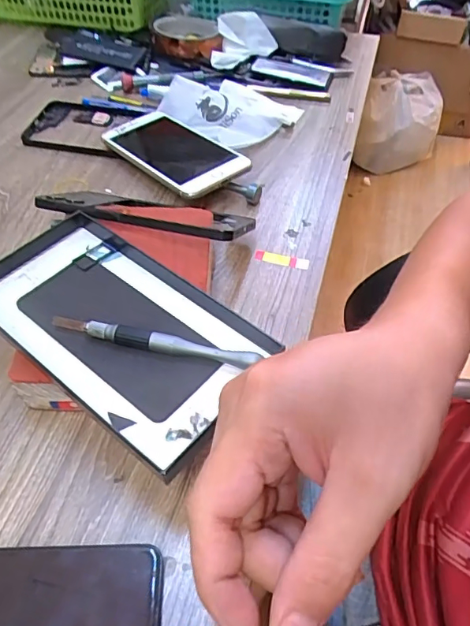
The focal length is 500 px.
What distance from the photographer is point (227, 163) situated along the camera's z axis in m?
0.45

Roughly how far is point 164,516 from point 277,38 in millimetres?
585

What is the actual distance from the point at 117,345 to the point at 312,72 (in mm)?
462

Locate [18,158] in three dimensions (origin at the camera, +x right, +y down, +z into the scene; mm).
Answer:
(-220, -157, 511)

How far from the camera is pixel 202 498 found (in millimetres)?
184

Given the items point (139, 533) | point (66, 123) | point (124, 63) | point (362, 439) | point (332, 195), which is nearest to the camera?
point (362, 439)

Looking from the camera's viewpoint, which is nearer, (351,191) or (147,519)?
(147,519)

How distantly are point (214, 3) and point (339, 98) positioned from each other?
0.799 feet

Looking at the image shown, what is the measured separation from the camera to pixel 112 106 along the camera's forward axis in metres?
0.57

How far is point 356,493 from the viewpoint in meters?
0.18

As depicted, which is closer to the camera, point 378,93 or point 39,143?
point 39,143

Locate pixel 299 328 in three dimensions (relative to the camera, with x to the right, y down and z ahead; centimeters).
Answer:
(4.8, 1.1, 37.6)

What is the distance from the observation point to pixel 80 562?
0.27 m

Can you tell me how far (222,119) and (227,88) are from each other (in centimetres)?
4.9

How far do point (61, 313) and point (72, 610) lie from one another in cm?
17.2

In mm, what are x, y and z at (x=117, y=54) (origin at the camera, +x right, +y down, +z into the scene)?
(-147, -323, 626)

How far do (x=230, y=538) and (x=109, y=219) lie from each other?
0.27m

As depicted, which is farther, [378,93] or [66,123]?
[378,93]

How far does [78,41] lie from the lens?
651 mm

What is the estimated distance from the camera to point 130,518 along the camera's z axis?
11.38 inches

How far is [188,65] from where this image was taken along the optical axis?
0.64 meters

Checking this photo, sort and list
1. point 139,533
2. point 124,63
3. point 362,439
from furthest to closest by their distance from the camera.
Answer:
point 124,63, point 139,533, point 362,439

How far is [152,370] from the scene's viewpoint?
0.30m
